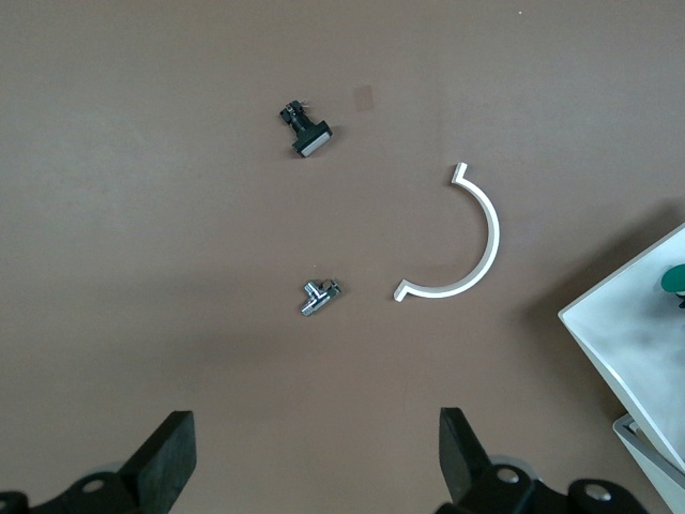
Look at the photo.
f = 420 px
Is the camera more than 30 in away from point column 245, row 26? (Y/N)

N

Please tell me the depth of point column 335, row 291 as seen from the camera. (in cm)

55.2 cm

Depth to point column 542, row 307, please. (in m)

0.560 m

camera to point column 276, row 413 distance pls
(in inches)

23.5 in

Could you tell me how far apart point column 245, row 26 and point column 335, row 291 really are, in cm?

35.3 cm

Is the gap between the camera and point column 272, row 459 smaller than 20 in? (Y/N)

N

